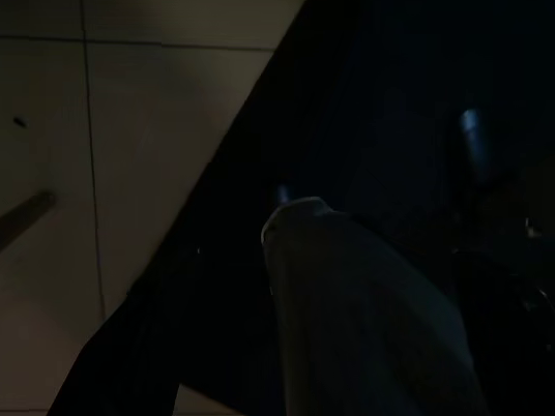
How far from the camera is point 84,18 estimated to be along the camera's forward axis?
60.1 cm

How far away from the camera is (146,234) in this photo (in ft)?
2.14

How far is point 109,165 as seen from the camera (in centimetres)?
63.2

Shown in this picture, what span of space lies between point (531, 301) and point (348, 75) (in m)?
0.57

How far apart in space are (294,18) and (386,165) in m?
0.25

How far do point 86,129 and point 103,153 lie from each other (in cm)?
4.1

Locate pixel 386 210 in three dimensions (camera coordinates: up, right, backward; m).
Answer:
(-0.004, 0.168, -0.636)

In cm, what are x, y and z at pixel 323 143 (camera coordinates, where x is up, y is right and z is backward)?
(9.7, 6.9, -62.2)

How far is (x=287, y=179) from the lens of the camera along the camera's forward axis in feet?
2.08

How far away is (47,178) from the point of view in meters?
0.63

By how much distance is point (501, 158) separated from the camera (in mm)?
623

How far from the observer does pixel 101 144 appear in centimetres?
62.7

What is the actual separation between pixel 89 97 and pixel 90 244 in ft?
0.72

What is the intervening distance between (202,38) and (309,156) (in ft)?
0.75

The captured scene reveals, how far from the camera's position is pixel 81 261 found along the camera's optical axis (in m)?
0.65

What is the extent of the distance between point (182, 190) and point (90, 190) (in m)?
0.14

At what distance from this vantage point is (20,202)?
2.089 feet

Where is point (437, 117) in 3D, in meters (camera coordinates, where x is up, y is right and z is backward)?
(0.136, 0.239, -0.613)
